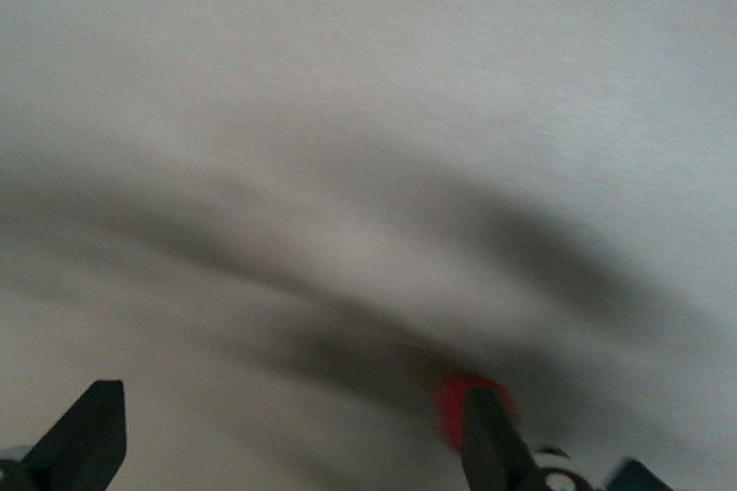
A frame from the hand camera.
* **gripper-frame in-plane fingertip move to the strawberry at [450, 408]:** right 6.0 centimeters, then down 3.1 centimeters
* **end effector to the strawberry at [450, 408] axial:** 7.3 centimeters
